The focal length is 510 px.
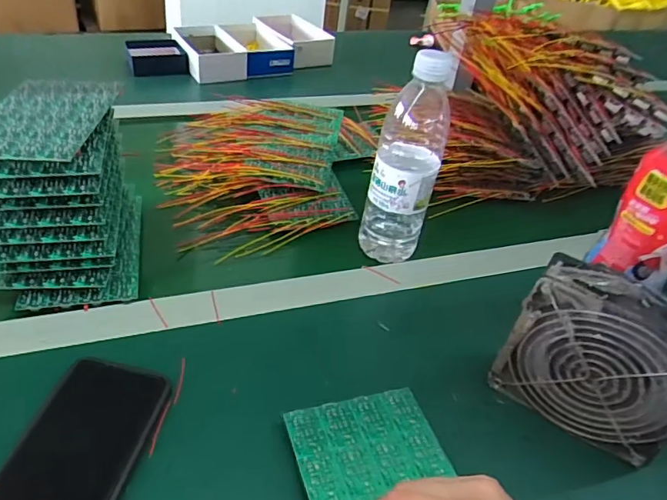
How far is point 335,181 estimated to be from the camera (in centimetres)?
64.0

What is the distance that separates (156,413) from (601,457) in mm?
328

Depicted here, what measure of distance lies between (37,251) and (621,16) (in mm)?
2572

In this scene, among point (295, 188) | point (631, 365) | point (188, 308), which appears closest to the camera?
point (631, 365)

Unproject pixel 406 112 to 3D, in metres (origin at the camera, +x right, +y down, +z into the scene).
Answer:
(0.067, -0.127, 0.480)

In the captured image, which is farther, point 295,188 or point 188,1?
point 188,1

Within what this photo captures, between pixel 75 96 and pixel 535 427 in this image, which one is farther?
pixel 75 96

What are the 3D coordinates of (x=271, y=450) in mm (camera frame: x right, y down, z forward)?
(-46, 145, 369)

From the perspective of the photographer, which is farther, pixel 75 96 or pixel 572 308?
pixel 75 96

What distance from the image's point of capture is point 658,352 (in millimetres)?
344

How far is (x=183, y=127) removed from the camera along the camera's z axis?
704 millimetres

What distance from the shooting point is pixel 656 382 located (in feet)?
1.170

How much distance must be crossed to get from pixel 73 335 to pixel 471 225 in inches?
22.08

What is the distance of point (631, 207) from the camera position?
0.435 meters

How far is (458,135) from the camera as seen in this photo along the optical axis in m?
0.626

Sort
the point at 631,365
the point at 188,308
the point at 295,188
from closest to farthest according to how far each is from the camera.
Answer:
the point at 631,365, the point at 188,308, the point at 295,188

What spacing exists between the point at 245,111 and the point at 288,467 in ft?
1.625

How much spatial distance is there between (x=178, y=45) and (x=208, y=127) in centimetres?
35.6

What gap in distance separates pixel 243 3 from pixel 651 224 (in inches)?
86.89

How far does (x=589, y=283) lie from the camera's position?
0.371 metres

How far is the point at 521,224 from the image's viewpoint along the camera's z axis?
0.735 metres

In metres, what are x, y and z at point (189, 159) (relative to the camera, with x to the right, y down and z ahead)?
(-0.187, -0.117, 0.650)

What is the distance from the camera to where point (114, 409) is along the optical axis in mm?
358
